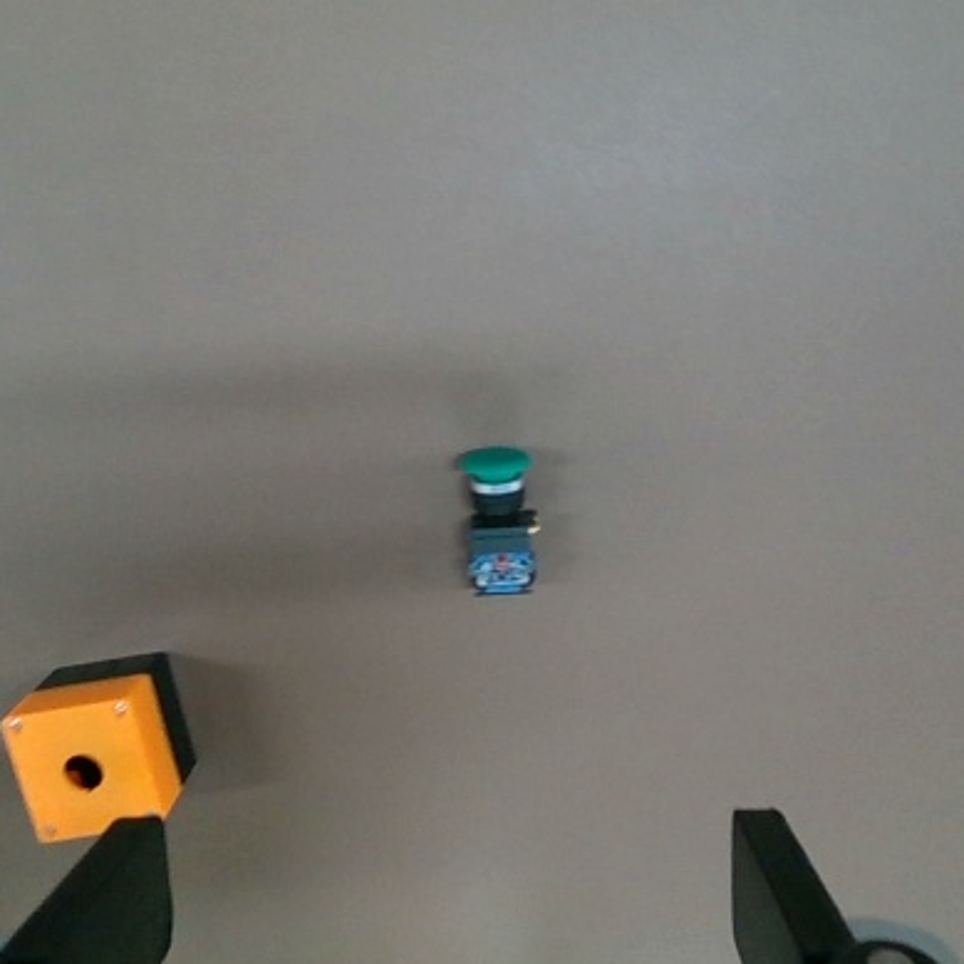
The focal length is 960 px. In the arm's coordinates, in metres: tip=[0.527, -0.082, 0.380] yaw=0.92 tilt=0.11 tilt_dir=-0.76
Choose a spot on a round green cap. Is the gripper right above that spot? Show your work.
Round green cap: at (489, 464)
Spot straight below the gripper: (495, 427)
Error right in the picture ≈ -0.003 m
Error up in the picture ≈ -0.017 m
Picture right, in the arm's axes = (cos(yaw), sin(yaw)) = (cos(0.92), sin(0.92)) = (0.606, 0.796)
Picture up, in the arm's axes = (-sin(yaw), cos(yaw)) = (-0.796, 0.606)
Move = error right · picture right + error up · picture up = -0.003 · (0.606, 0.796) + (-0.017) · (-0.796, 0.606) = (0.012, -0.013) m
New position = tip + move = (0.527, -0.082) + (0.012, -0.013) = (0.539, -0.095) m
Distance to move = √(0.012² + (-0.013)²) = 0.018 m
Lined up (within 0.02 m)? 0.018 < 0.02, so yes
